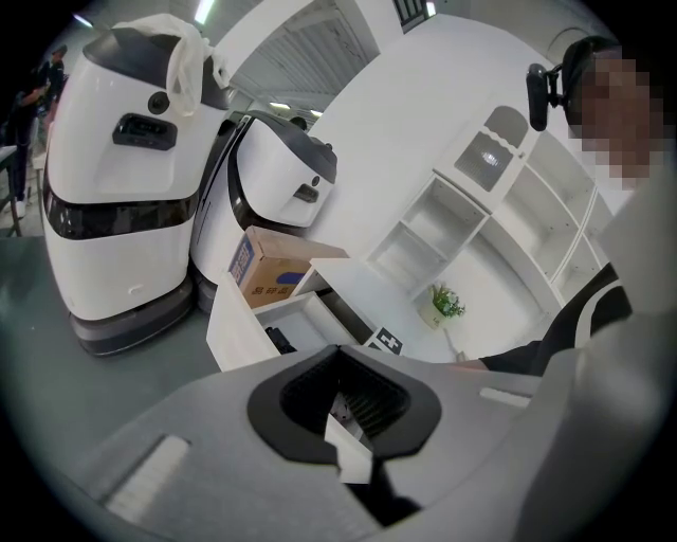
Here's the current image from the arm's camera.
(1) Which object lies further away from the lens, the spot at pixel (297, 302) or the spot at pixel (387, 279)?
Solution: It would be the spot at pixel (387, 279).
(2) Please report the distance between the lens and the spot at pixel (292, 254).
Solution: Roughly 53.5 cm.
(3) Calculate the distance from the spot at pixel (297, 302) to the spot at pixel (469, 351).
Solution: ~97.6 cm
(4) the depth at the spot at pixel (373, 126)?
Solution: About 89.5 cm from the camera.
